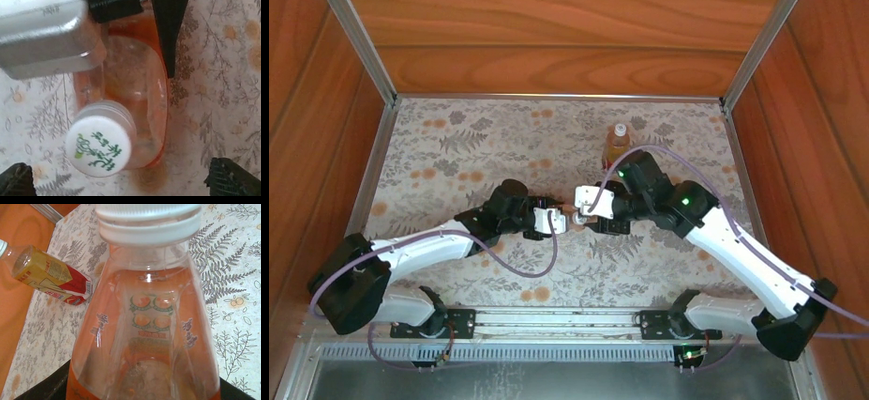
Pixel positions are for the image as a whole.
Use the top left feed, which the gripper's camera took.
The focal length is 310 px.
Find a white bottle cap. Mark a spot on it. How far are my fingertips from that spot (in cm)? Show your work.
Where the fingertips would meet: at (121, 173), depth ≈ 9.6 cm
White bottle cap: at (98, 147), depth ≈ 13.1 cm
Ahead = object depth - fingertip depth = 13.1 - 9.6 = 3.5 cm
Right of the fingertips ≈ -0.9 cm
Down from the fingertips ≈ 0.1 cm
Distance = sqrt(ahead^2 + right^2 + down^2) = sqrt(3.5^2 + (-0.9)^2 + 0.1^2) = 3.6 cm
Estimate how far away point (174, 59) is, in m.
0.19
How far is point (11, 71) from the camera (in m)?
0.11
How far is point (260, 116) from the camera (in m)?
0.40
